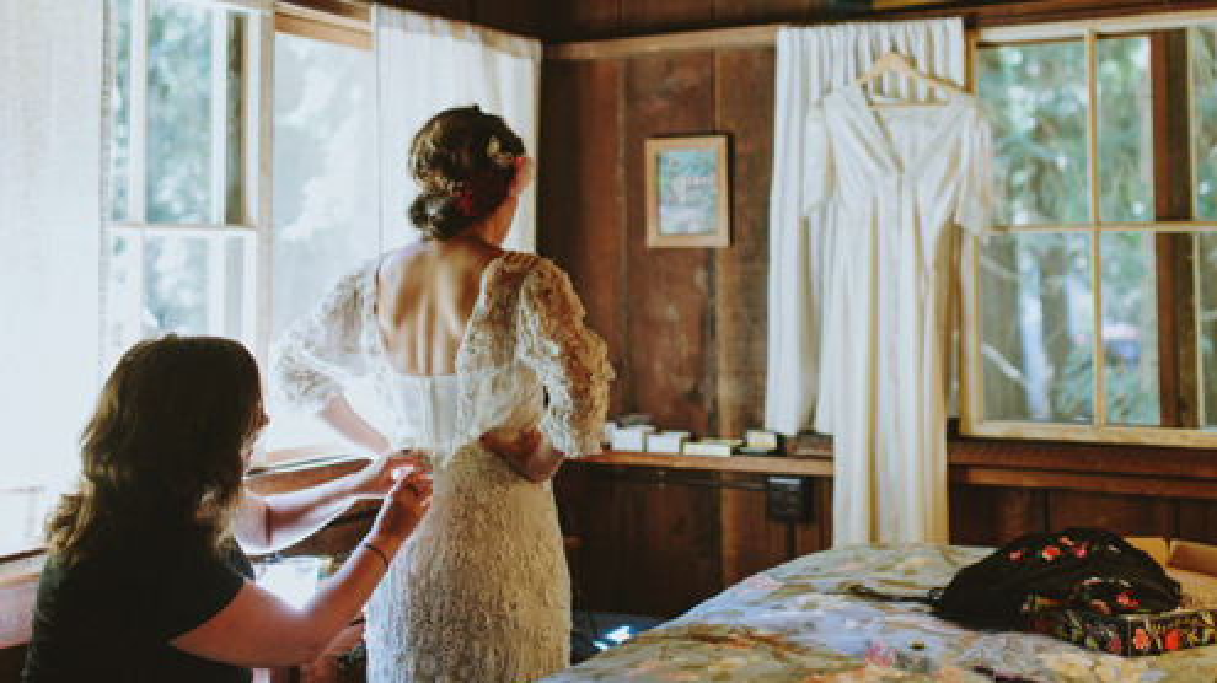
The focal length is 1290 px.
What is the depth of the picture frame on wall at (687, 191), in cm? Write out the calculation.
Endpoints: (687, 136), (687, 247)
True span ~ 39.1 cm
Span in pixels = 247 - 136 = 111 px
Depth = focal length * true span / span in pixels = 1290 * 39.1 / 111 = 454.4 cm
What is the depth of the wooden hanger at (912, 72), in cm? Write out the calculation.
Endpoints: (856, 81), (967, 93)
True span ~ 35.6 cm
Span in pixels = sqrt((967 - 856)**2 + (93 - 81)**2) = 112 px
Depth = focal length * true span / span in pixels = 1290 * 35.6 / 112 = 410.0 cm
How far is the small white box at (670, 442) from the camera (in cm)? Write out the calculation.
Endpoints: (647, 439), (689, 440)
True span ~ 14.4 cm
Span in pixels = sqrt((689 - 647)**2 + (440 - 439)**2) = 42 px
Depth = focal length * true span / span in pixels = 1290 * 14.4 / 42 = 442.3 cm
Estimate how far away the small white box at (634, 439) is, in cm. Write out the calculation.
Endpoints: (611, 432), (654, 432)
True span ~ 14.9 cm
Span in pixels = 654 - 611 = 43 px
Depth = focal length * true span / span in pixels = 1290 * 14.9 / 43 = 447.0 cm
